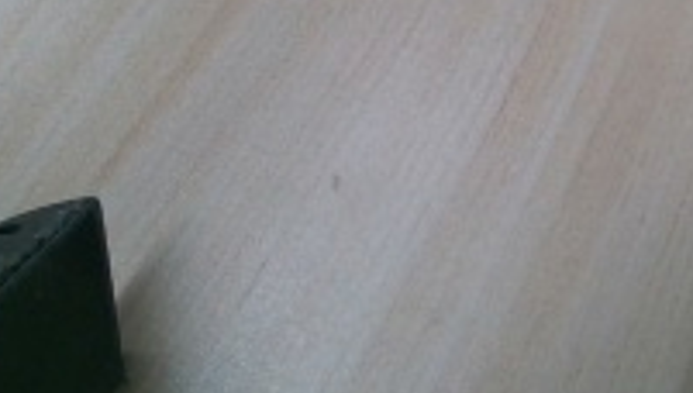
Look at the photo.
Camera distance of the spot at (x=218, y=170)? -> 112 millimetres.
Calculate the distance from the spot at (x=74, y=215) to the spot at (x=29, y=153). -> 38 millimetres.
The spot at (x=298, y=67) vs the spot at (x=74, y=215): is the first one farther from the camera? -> Yep.
